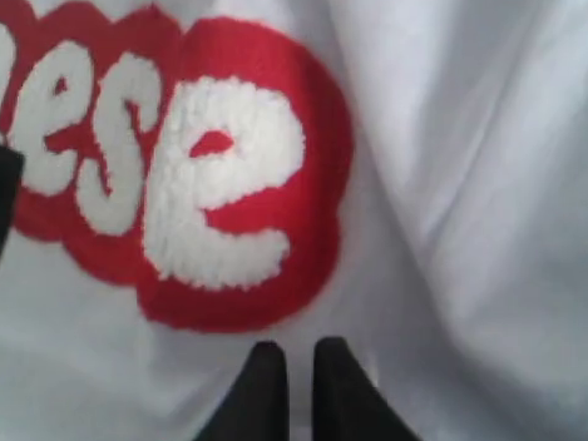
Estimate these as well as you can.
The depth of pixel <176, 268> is 0.149 meters.
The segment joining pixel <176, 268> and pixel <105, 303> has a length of 0.029 meters.
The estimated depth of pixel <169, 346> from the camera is 0.156 meters.
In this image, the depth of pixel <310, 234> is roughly 0.134 meters.
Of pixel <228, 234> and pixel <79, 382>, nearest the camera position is pixel <228, 234>.
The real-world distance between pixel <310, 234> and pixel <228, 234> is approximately 0.020 meters.
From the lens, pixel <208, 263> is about 0.145 meters away.
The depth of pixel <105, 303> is 0.165 meters.
